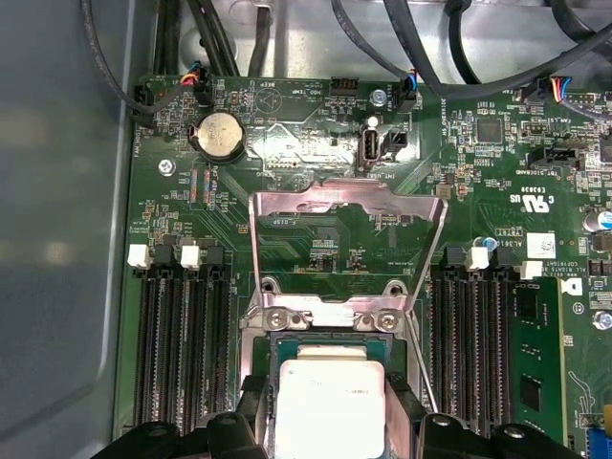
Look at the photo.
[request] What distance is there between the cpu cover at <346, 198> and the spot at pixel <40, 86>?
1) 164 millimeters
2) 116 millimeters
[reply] 2) 116 millimeters
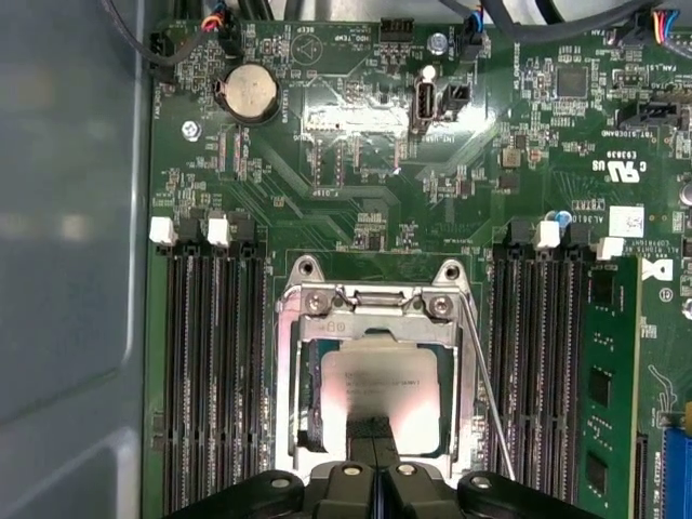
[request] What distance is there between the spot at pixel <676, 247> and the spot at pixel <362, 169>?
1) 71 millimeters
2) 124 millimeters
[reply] 2) 124 millimeters
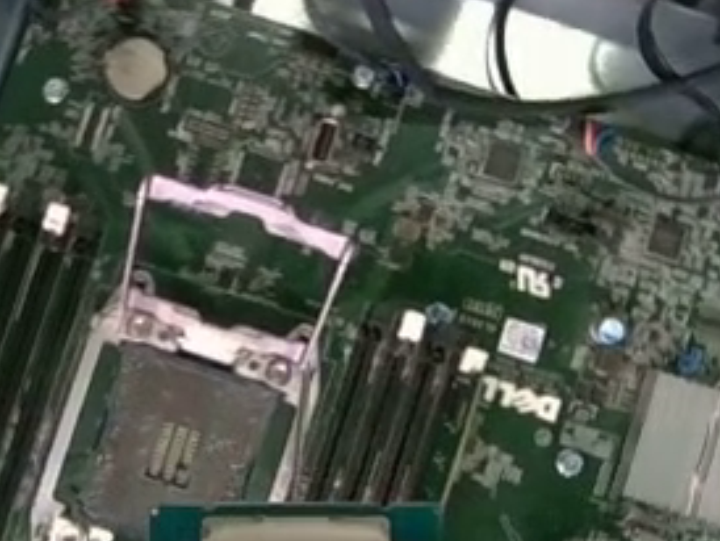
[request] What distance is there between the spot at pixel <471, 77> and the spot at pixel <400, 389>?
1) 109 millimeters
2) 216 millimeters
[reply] 1) 109 millimeters
